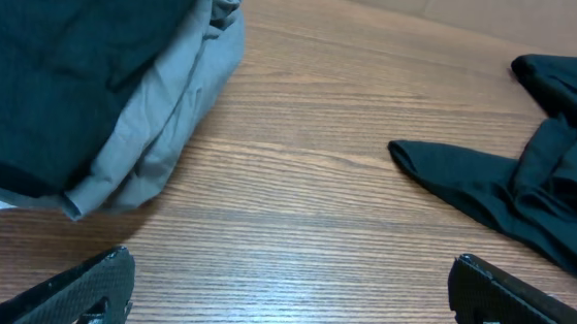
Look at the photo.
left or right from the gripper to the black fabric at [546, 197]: right
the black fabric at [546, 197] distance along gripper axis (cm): 20.6
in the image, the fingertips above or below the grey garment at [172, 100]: below
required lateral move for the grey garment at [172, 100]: left
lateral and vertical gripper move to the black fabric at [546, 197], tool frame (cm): 25.3 right; 11.9 down
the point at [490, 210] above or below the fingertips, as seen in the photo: above
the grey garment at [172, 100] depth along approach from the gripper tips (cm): 11.0
